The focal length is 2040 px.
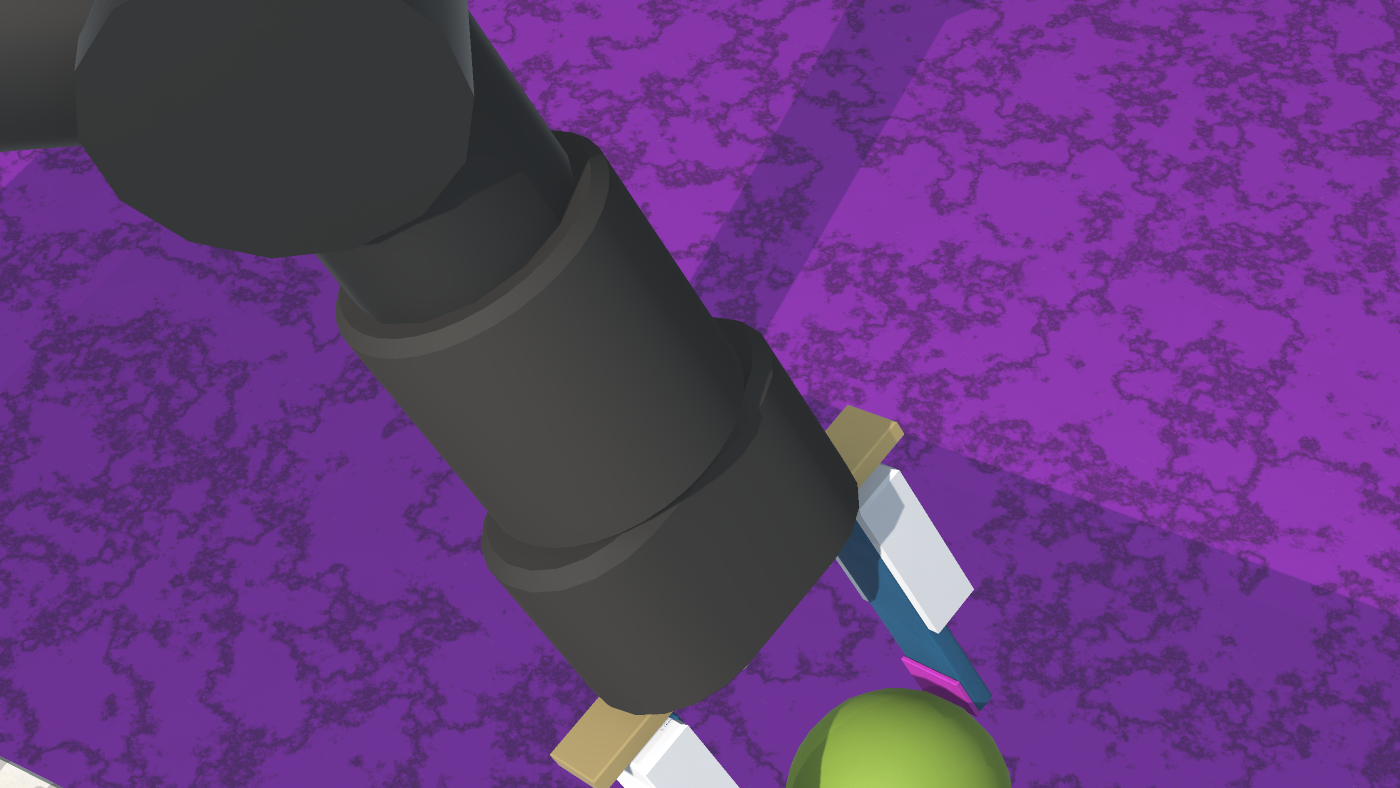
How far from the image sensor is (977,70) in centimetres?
221.5

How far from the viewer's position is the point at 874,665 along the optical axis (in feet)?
5.64

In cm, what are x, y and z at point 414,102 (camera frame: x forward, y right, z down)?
(38.6, -5.4, -5.5)

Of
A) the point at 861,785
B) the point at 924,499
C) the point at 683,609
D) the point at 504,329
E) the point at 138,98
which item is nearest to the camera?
the point at 138,98

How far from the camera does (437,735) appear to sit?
1.69m

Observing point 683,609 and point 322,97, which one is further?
point 683,609

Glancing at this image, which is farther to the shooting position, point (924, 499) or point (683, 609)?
point (924, 499)

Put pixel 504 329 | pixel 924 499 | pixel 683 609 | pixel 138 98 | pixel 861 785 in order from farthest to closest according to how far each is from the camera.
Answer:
pixel 924 499, pixel 861 785, pixel 683 609, pixel 504 329, pixel 138 98

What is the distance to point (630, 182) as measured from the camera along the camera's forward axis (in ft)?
6.94

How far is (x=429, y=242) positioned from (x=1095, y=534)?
145.0cm

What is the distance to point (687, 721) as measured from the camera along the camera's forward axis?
1.69 meters

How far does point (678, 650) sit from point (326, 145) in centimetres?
16.2

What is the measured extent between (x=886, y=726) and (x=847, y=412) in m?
0.09

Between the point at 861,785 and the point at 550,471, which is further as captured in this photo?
the point at 861,785

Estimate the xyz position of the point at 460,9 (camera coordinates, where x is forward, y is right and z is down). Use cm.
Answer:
(39.6, -4.7, -7.5)

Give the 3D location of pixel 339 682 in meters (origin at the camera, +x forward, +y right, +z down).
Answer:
(1.726, -0.306, 0.245)

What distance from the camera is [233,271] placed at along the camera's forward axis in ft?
6.72

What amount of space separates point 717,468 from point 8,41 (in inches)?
7.38

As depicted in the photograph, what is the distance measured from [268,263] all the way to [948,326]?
0.69 meters

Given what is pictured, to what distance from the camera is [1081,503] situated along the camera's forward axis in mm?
1826

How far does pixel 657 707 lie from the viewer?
0.50 metres

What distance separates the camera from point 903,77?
7.254 feet

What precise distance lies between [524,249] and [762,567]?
11.2 centimetres
